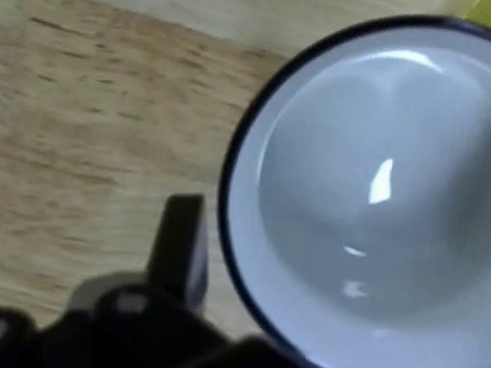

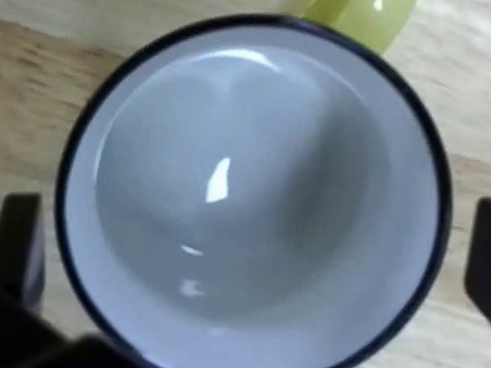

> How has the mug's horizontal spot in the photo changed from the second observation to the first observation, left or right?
right
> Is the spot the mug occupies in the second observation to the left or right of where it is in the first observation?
left
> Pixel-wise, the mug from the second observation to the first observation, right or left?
right
